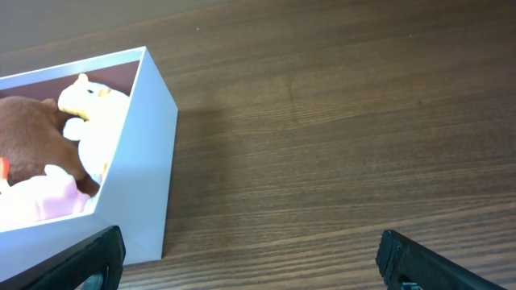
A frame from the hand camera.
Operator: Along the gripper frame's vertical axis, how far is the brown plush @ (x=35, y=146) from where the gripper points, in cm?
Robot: down by 3.0
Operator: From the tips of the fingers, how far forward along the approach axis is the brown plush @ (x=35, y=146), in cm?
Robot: 14.4
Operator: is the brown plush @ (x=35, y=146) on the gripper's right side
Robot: no
